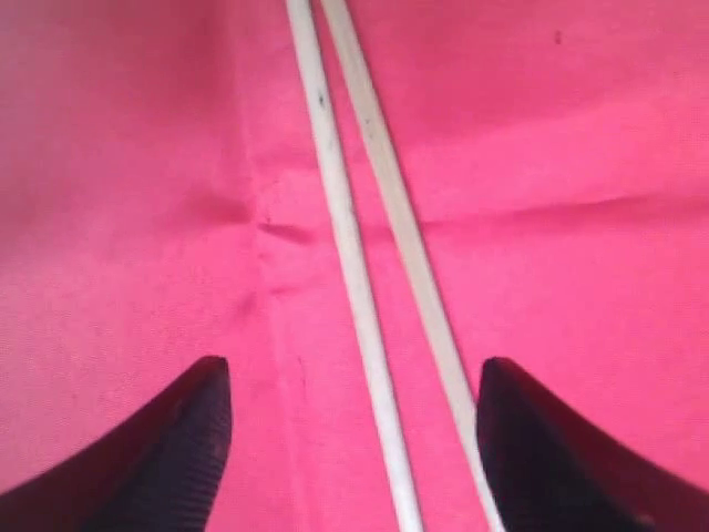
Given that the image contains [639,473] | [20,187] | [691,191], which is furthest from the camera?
[20,187]

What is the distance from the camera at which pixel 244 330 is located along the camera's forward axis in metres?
0.177

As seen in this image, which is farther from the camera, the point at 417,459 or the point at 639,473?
the point at 417,459

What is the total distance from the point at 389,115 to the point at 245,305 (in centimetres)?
7.4

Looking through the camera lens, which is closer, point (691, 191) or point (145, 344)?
point (691, 191)

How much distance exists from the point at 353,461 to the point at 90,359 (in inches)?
3.71

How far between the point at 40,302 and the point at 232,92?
94 mm

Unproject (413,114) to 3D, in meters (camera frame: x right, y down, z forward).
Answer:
(0.017, -0.037, 0.154)

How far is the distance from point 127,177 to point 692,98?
16.0cm

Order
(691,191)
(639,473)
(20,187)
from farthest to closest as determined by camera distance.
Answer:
(20,187) > (691,191) > (639,473)

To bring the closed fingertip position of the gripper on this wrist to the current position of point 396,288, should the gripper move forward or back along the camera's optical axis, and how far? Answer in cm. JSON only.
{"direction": "forward", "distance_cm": 4.6}

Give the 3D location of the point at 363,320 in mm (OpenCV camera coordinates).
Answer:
(4, 24, 168)

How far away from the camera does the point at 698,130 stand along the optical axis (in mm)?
143

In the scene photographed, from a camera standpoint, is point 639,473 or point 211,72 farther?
point 211,72

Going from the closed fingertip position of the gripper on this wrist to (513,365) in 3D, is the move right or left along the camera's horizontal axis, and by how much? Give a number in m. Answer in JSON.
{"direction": "right", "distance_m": 0.031}

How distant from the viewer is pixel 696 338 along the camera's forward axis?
0.504 ft

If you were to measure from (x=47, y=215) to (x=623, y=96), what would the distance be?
0.565 feet

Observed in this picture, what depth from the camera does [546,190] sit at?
0.493ft

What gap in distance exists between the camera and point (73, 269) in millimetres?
177

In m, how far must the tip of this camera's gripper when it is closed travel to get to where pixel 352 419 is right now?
0.065

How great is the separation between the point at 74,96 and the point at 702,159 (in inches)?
7.00

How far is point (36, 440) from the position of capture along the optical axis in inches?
7.57

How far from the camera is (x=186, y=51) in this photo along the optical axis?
0.160 meters

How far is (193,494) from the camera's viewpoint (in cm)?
9.5

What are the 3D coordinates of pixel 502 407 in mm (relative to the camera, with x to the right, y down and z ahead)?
(28, 31, 104)

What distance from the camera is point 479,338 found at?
0.160 metres

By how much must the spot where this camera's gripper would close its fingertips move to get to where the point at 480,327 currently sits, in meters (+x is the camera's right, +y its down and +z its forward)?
(0.036, -0.009, 0.039)
